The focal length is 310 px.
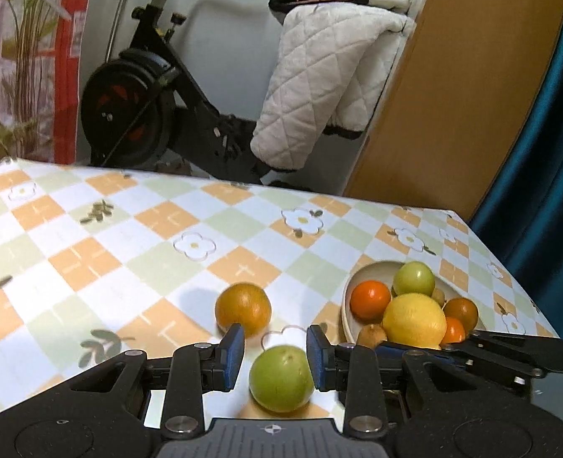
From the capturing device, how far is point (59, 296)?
0.213m

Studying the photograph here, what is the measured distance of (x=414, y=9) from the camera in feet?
2.325

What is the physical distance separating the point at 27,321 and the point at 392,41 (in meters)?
0.933

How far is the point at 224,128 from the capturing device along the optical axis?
2.781 feet

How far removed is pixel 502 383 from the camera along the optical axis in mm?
138

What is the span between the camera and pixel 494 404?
0.181ft

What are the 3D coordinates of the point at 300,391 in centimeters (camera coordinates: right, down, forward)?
(1.3, 10.4, 18.2)

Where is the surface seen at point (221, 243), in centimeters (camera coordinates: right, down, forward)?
(-6.4, 1.5, 33.2)

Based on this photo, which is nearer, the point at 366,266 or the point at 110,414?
the point at 110,414

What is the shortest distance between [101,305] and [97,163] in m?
1.197

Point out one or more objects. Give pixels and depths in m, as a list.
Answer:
- orange (243,309): 0.223 m
- loose green fruit (281,378): 0.180 m
- beige plate (347,304): 0.282 m
- exercise bike (134,112): 1.021 m
- wooden panel (461,99): 0.547 m
- lemon (414,319): 0.243 m

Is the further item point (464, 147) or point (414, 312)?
point (464, 147)

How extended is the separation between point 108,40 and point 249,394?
5.015 ft

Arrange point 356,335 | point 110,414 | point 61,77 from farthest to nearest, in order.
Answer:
point 61,77 > point 356,335 > point 110,414

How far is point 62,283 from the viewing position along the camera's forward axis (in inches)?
8.78

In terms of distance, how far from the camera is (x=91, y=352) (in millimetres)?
187

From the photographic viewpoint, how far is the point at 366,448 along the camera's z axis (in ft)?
0.163

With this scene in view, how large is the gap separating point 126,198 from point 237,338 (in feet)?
0.947
